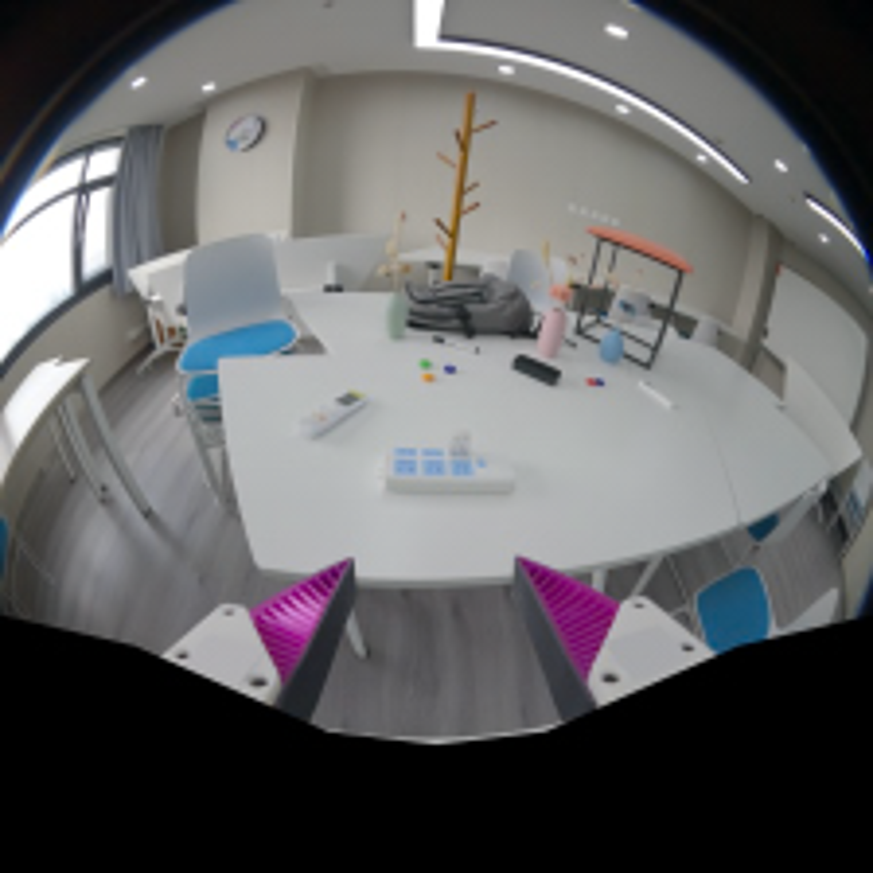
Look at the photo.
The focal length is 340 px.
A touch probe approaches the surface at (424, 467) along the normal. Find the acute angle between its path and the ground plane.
89 degrees.

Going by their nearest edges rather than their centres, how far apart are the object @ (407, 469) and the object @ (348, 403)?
0.15 metres.

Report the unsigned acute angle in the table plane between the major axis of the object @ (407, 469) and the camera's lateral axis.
3 degrees.

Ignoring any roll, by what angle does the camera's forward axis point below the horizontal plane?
39 degrees.

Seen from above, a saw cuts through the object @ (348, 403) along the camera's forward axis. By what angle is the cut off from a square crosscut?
60 degrees.

